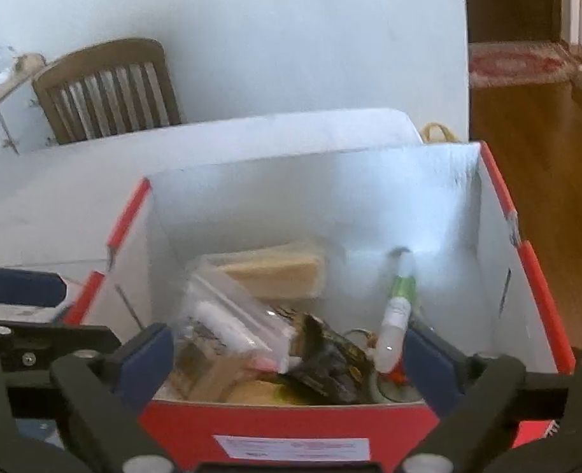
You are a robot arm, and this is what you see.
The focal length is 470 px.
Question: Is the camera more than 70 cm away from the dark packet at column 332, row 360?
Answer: no

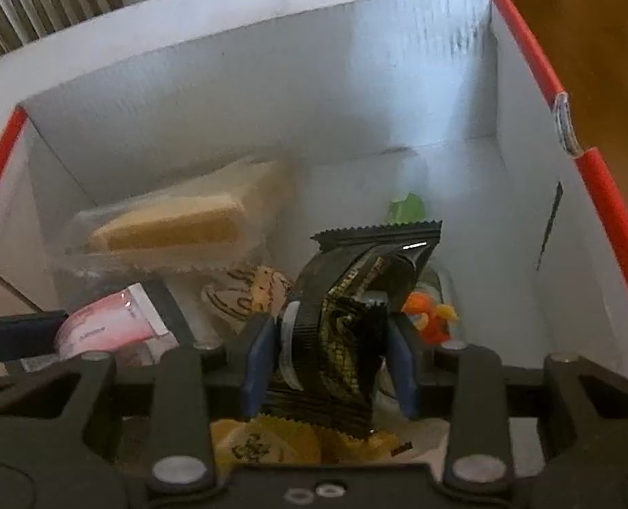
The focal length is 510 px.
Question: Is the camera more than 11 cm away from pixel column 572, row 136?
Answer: yes

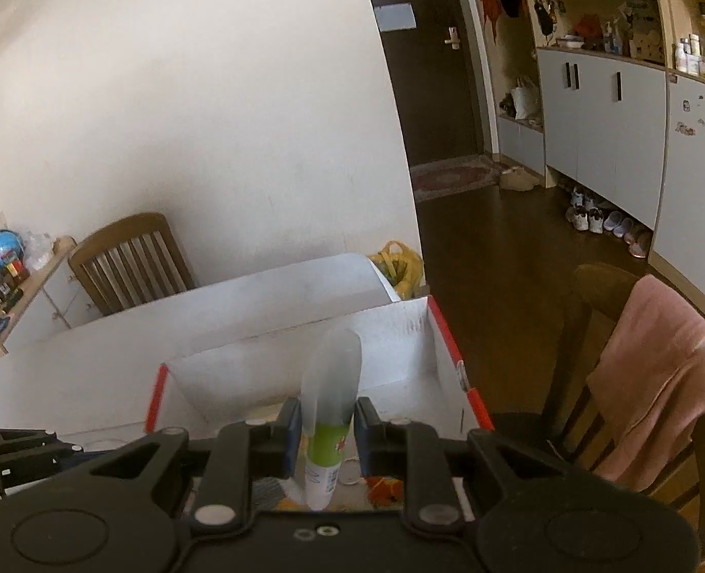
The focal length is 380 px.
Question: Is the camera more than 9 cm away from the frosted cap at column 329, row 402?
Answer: yes

